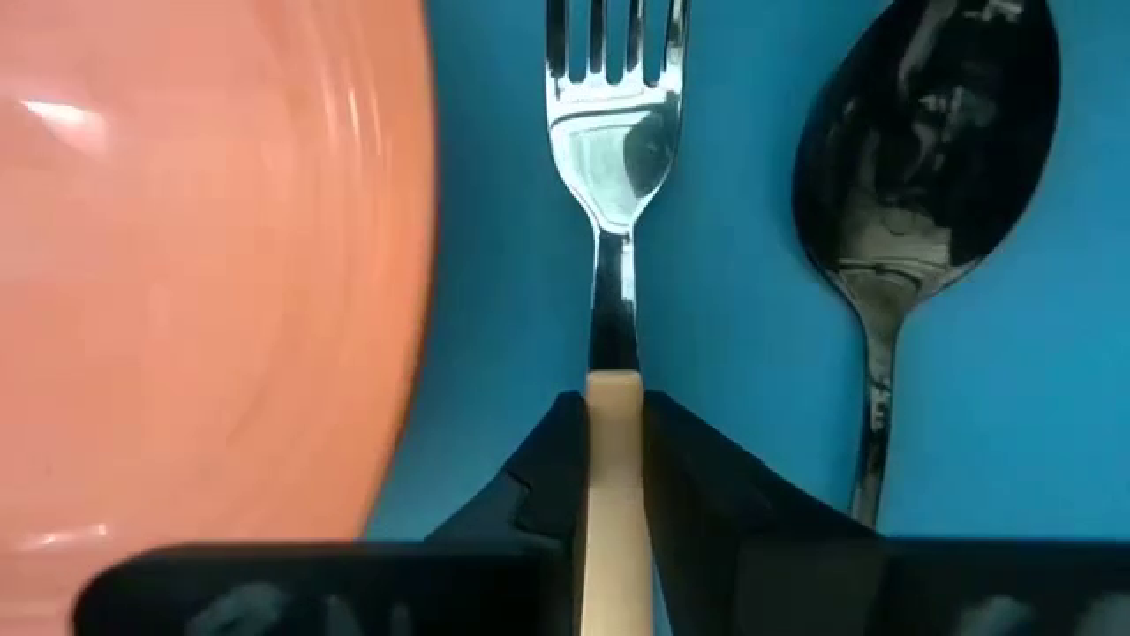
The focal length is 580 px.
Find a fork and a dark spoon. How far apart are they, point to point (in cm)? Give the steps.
Fork: at (610, 106), depth ≈ 10.7 cm
Dark spoon: at (919, 161), depth ≈ 9.9 cm
Gap across the image ≈ 5.4 cm
Depth gap = 10.7 − 9.9 = 0.8 cm
Total distance = √(gap across the image² + depth gap²) = √(5.4² + 0.8²) = 5.5 cm
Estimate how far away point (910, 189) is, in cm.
10.0
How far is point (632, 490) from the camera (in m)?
0.106
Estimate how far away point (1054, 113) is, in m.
0.094
